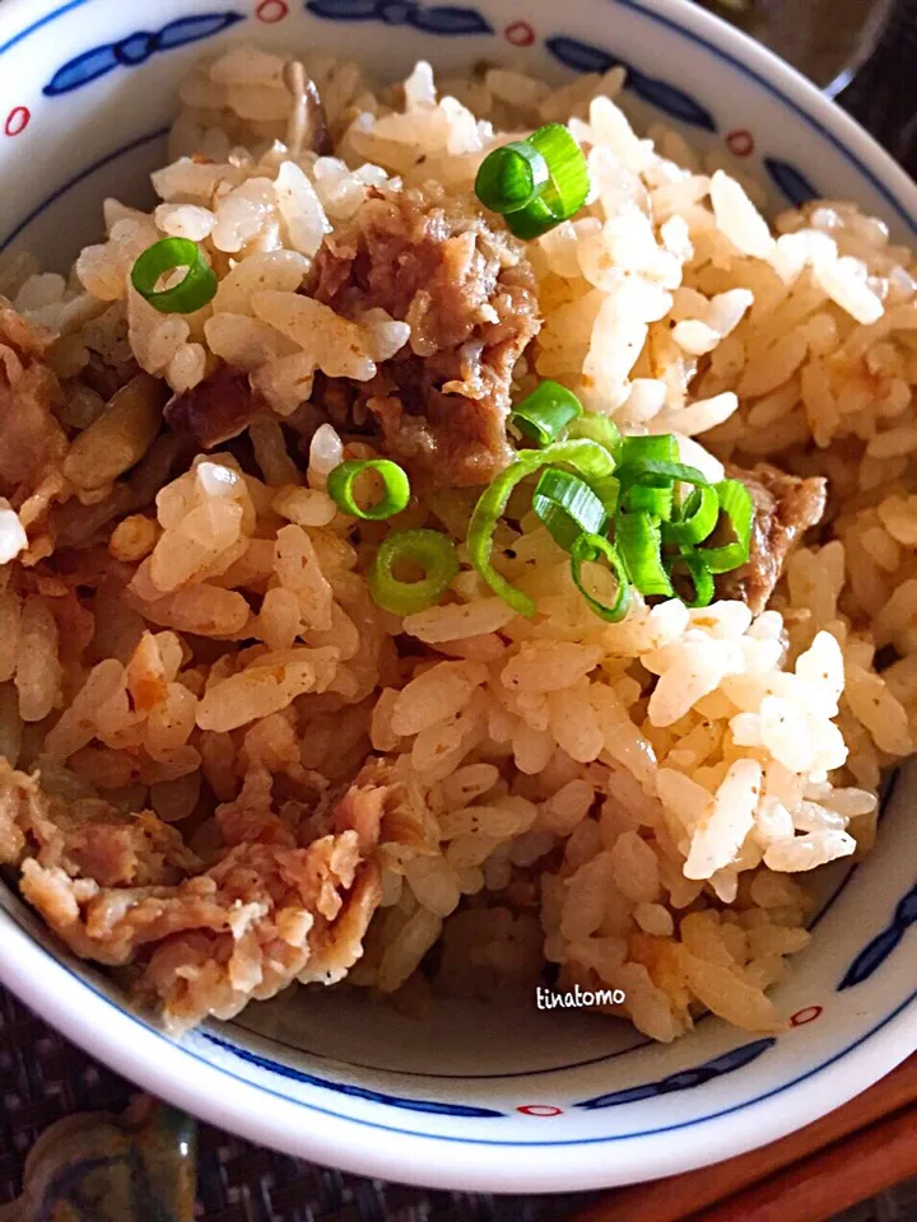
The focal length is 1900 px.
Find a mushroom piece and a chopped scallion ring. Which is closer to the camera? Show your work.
Mushroom piece: pixel (306, 113), depth ≈ 19.6 cm
Chopped scallion ring: pixel (499, 499), depth ≈ 17.4 cm
Depths: 17.4 < 19.6
Closer to the camera: chopped scallion ring
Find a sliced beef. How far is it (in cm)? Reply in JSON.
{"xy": [443, 321], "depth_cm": 17.4}
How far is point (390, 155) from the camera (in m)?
0.194
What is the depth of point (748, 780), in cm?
17.4
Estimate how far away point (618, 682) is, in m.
0.182
